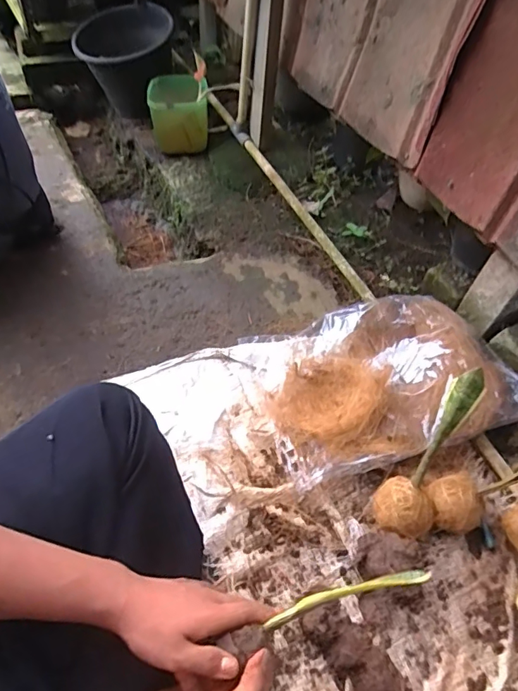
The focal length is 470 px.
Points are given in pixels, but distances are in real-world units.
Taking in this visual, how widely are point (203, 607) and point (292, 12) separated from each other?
1.153 meters

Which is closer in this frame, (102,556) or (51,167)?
(102,556)

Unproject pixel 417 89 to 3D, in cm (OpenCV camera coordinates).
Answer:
(26.8, -43.5, 79.0)

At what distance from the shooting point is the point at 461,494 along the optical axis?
703mm

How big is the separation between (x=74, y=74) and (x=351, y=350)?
123.2cm

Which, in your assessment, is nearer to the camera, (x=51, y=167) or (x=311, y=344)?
(x=311, y=344)

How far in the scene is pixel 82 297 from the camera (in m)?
0.952

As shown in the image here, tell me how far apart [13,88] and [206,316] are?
1.072 metres

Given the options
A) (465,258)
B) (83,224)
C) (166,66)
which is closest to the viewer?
(465,258)

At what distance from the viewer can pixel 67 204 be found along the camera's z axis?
112.3cm

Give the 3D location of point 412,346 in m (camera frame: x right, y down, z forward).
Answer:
(0.270, -0.001, 0.851)

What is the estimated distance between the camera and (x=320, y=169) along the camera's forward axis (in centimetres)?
118.6

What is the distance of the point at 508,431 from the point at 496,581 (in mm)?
250

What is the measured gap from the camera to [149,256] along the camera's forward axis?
4.162ft

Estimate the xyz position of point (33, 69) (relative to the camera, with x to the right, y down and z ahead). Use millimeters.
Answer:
(-666, -816, 1333)

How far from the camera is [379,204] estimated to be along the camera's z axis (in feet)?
4.010

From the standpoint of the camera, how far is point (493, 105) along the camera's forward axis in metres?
0.687

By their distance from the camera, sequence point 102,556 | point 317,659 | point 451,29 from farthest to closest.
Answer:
point 451,29, point 317,659, point 102,556

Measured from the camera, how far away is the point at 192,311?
93.8 cm

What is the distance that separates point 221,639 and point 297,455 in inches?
13.55

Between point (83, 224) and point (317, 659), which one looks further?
point (83, 224)

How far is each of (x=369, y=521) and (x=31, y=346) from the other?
645 millimetres

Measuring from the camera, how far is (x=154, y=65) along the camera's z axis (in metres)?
1.215
